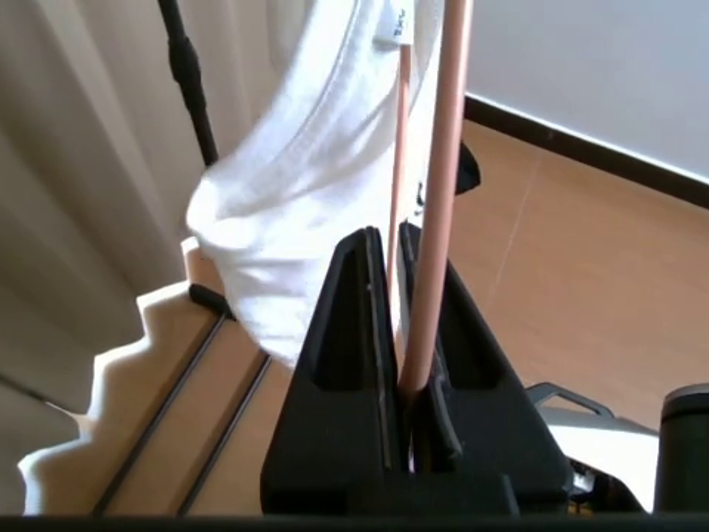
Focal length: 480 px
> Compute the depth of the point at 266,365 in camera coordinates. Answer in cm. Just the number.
121
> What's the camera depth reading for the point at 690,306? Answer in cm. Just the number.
139
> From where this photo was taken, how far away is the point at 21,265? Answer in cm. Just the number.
79
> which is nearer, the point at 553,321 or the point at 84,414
point at 84,414
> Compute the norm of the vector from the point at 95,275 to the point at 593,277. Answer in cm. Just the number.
130
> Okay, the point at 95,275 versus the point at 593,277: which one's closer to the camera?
point at 95,275
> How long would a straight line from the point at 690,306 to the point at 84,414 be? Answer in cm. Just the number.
163
